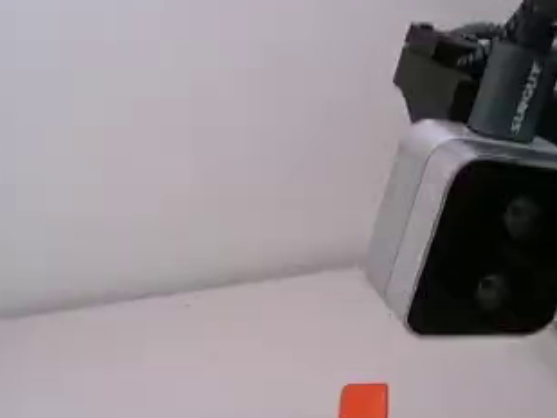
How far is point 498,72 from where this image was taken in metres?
0.14

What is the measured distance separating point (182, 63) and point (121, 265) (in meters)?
0.28

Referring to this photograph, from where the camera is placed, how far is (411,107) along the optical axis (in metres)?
0.17

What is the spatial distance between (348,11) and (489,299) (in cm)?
75.7

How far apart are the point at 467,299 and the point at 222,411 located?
2.010ft

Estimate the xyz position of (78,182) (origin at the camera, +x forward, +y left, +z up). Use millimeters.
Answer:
(911, 243, 31)

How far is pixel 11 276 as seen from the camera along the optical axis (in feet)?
3.12

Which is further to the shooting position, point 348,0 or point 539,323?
point 348,0

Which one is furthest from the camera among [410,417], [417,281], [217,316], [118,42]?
[217,316]

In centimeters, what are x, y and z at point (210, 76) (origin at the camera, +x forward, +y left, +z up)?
(87.5, 7.9, 15.8)

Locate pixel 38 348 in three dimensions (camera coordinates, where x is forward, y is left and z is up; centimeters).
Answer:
(88.2, 28.5, -16.9)

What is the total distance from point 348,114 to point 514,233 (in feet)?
2.54

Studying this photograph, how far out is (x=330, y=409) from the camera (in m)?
0.70

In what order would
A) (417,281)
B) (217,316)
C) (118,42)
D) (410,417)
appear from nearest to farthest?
(417,281), (410,417), (118,42), (217,316)

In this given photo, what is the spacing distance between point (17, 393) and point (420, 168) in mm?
759

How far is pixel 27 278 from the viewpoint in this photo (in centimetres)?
95.5

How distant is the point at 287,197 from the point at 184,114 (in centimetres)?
16.8

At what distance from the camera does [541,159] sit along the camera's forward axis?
0.14 m

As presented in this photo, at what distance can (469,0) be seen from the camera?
0.86 meters

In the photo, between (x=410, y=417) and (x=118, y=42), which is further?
(x=118, y=42)

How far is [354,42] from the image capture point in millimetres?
872

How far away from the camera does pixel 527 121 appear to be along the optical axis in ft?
0.47

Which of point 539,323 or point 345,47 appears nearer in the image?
point 539,323
